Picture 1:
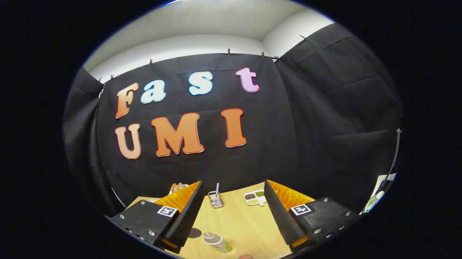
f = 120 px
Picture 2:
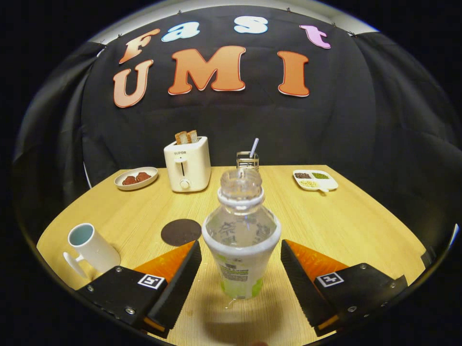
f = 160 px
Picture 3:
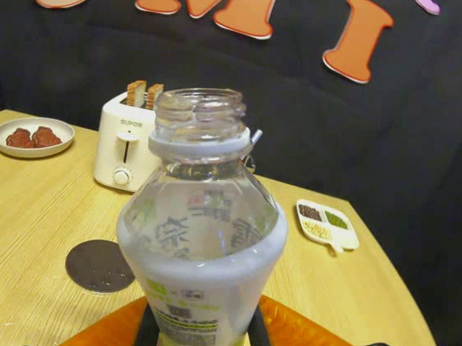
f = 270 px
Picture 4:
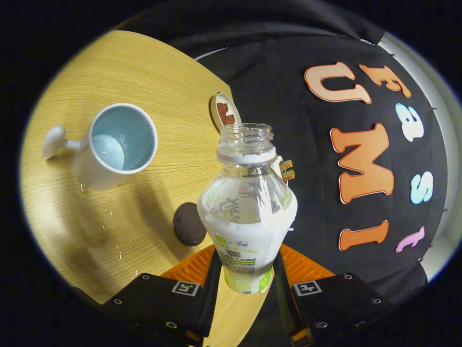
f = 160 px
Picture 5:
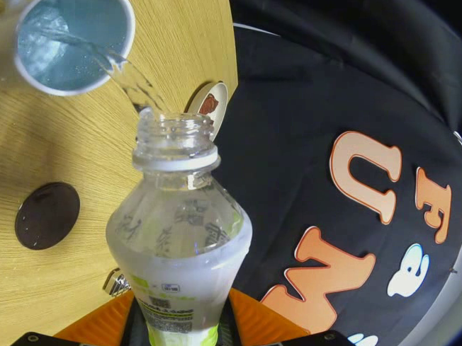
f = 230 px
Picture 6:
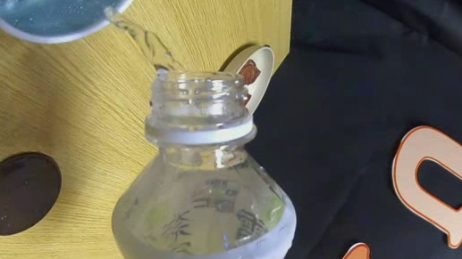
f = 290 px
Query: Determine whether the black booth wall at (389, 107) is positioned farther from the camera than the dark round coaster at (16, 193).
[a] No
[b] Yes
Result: b
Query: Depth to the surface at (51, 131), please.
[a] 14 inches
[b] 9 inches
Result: b
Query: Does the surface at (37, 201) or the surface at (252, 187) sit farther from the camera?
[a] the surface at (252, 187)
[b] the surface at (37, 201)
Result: b
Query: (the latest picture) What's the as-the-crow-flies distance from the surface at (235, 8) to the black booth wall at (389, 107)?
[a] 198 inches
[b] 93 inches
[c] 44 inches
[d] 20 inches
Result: d
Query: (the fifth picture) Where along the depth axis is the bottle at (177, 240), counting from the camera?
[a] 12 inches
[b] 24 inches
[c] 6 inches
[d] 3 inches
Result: d
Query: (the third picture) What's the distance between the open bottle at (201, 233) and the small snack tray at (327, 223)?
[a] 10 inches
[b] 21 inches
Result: b
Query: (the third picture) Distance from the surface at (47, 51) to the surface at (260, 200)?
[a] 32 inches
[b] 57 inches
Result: a
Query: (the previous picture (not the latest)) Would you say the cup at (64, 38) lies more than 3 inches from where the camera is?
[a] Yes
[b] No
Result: a
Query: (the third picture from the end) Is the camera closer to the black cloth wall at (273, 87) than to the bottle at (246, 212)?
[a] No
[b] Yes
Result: a
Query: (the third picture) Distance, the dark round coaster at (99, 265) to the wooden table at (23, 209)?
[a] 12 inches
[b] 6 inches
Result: b
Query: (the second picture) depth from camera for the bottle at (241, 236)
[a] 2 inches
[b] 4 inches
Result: b
